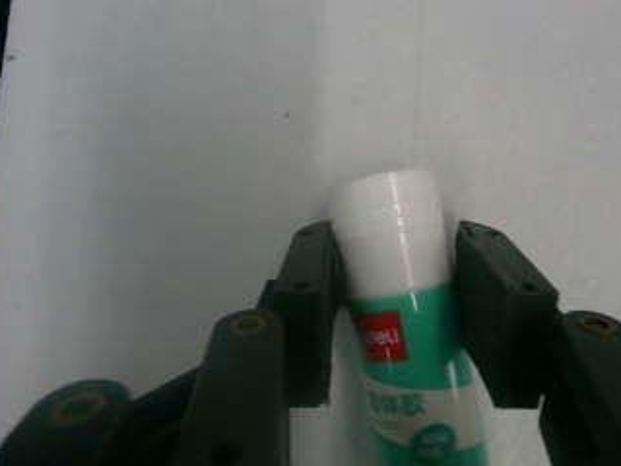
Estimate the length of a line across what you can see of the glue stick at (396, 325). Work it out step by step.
True size ≈ 2.0 cm
Endpoints: (357, 333), (454, 314)
Apparent size = √((454 − 357)² + (333 − 314)²) = 99 px
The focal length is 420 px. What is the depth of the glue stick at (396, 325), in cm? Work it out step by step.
Distance from the camera = focal length × true size ÷ apparent size = 420 × 2.0 ÷ 99 = 8.5 cm
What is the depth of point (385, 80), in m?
0.114
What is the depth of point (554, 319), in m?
0.070
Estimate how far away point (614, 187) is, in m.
0.116
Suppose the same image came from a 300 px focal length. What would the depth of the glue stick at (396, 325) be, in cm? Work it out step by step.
Distance from the camera = focal length × true size ÷ apparent size = 300 × 2.0 ÷ 99 = 6.1 cm
